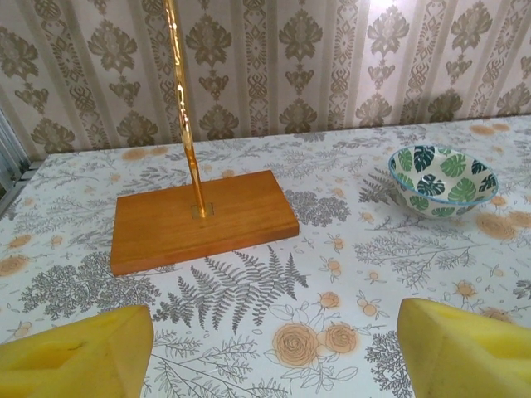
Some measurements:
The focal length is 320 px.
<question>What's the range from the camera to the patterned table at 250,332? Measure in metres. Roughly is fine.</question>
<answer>0.30 m.</answer>
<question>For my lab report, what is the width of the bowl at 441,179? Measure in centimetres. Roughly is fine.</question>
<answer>12 cm.</answer>
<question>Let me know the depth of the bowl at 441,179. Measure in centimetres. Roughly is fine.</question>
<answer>44 cm.</answer>
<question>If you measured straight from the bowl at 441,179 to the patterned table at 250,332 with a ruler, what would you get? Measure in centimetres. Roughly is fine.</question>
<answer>33 cm.</answer>
